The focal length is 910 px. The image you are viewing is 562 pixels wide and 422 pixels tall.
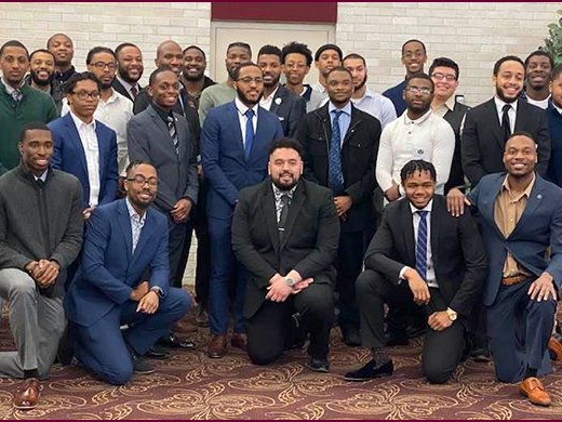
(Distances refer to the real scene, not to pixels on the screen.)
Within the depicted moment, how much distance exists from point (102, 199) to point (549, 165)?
270cm

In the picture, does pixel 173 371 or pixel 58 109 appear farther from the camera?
pixel 58 109

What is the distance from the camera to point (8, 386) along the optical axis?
4690mm

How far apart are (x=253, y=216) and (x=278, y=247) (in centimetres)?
23

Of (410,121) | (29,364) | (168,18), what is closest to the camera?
(29,364)

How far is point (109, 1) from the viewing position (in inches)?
352

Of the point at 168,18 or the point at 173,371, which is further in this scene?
the point at 168,18

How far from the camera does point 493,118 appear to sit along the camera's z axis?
17.6ft

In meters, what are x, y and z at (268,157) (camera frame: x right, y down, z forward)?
(-0.08, -0.33, 5.54)

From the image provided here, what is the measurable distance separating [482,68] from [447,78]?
3663 millimetres

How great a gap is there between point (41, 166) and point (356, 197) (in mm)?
1917

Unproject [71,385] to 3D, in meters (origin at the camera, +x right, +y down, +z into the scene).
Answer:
(-1.10, 0.92, 4.79)

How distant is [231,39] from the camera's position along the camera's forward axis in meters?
9.16

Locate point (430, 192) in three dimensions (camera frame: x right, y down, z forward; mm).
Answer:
(832, -105, 5059)

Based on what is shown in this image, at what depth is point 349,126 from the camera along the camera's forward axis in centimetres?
566

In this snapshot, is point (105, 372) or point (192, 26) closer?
point (105, 372)

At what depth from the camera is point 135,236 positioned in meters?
5.11

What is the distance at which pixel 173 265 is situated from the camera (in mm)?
5689

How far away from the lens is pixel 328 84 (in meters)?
5.70

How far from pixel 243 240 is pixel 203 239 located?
0.82 metres

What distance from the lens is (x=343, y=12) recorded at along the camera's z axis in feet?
30.2

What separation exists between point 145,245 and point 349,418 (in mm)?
1554

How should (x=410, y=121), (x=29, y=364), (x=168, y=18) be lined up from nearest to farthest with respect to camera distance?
(x=29, y=364)
(x=410, y=121)
(x=168, y=18)
